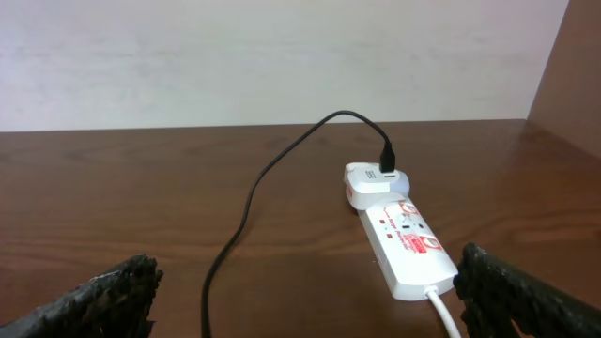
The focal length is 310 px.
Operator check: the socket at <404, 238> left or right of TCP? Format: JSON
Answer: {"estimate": "right"}
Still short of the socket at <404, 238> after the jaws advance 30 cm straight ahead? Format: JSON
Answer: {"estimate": false}
